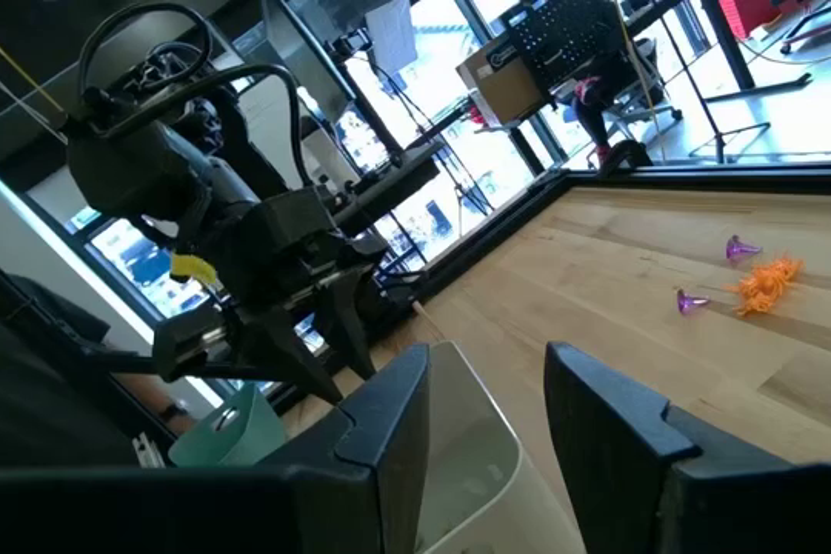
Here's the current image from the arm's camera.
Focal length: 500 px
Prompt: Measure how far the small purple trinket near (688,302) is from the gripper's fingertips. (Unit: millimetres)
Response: roughly 332 millimetres

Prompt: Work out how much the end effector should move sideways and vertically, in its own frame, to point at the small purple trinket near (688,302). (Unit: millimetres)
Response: 178 millimetres to the right, then 99 millimetres down

